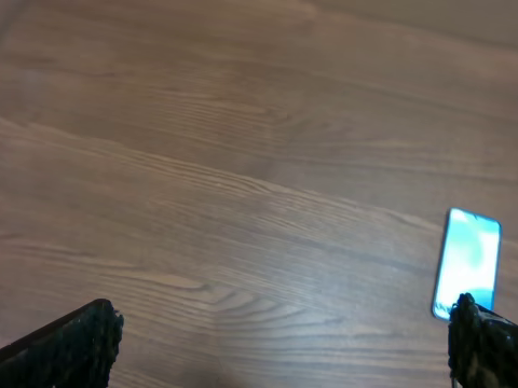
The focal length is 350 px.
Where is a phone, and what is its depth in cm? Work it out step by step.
Location: (467, 268)
Edge pixels: (440, 262), (496, 272)
Size in pixels = sqrt((496 - 440)^2 + (272 - 262)^2) = 57 px
Real size: about 7.9 cm
Depth = focal length * real size / size in pixels = 350 * 7.9 / 57 = 48.5 cm
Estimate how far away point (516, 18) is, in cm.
66.8
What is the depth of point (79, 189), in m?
0.497
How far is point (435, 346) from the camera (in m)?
0.444
